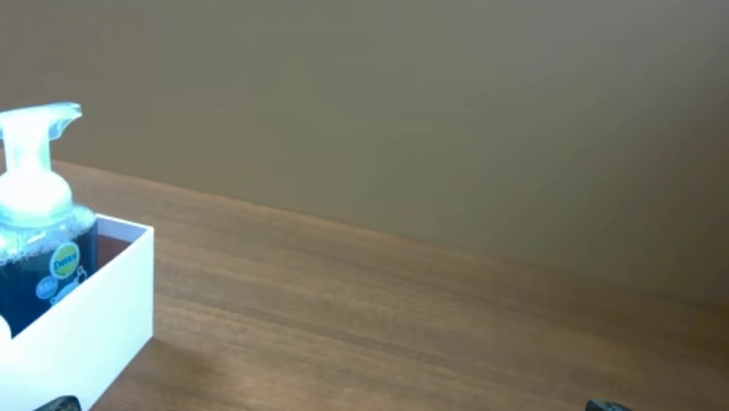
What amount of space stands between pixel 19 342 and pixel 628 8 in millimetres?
576

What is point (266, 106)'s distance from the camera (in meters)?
0.601

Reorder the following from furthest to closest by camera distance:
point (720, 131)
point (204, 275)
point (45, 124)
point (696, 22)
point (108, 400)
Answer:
point (720, 131) > point (696, 22) > point (204, 275) > point (108, 400) > point (45, 124)

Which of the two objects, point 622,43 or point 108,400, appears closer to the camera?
point 108,400

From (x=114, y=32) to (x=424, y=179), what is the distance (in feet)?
1.298

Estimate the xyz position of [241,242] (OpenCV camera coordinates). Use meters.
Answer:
(-0.133, 0.040, 0.548)

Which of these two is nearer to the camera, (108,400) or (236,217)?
(108,400)

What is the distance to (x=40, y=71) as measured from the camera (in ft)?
2.015

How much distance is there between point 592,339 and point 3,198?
0.501 meters

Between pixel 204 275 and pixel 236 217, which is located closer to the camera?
pixel 204 275

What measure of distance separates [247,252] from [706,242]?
52.6 centimetres

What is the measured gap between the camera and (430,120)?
58.8 cm

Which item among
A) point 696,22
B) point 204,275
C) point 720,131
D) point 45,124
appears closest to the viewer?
point 45,124

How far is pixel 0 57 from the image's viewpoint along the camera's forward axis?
61.3 cm

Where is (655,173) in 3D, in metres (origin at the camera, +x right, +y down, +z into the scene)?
(0.323, -0.035, 0.583)

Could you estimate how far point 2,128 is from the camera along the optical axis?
0.276m

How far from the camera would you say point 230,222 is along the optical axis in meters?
0.587

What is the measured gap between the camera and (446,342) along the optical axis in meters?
0.450

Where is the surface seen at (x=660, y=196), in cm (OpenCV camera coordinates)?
(33.5, -0.9, 59.2)

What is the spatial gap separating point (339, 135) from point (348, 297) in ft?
0.679

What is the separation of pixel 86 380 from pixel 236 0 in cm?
42.2

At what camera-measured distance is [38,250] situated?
288 mm

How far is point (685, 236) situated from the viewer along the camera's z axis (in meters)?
0.607
